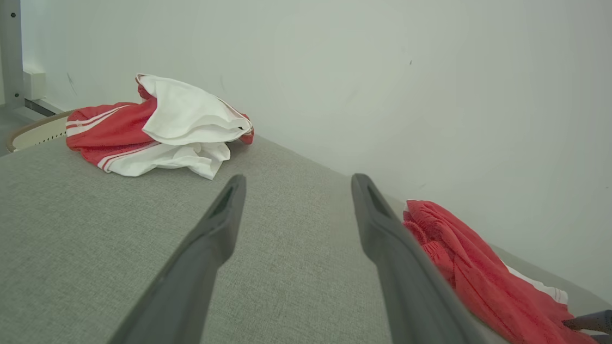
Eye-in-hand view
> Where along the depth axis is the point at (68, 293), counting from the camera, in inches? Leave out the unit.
7.3
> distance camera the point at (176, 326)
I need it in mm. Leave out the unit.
55
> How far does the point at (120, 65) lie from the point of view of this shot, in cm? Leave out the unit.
69.5
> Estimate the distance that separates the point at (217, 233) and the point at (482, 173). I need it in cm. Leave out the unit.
74.4
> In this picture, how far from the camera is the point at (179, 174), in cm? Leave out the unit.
31.8
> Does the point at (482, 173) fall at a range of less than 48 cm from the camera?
no
